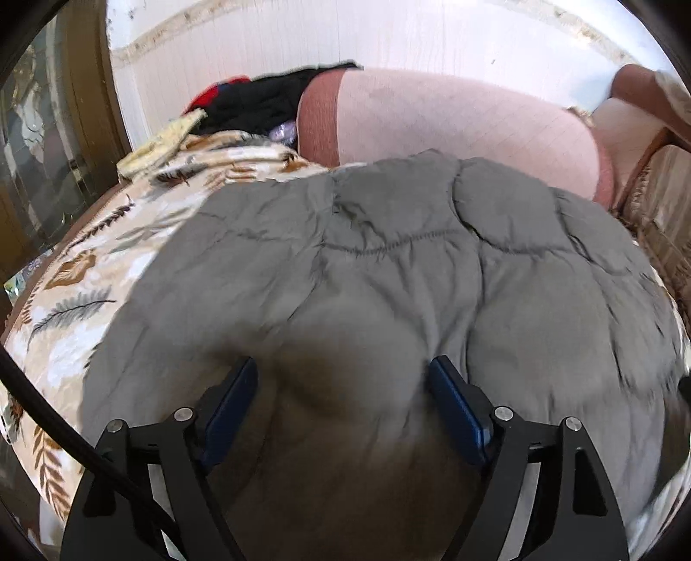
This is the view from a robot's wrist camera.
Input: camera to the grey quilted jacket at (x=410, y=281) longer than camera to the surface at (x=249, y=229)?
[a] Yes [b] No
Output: b
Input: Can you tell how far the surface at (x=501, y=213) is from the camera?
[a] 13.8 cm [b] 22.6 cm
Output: a
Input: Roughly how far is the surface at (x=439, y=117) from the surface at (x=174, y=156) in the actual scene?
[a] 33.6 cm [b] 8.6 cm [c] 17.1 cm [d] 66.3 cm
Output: d
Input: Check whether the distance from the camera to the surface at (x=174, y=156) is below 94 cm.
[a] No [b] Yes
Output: b
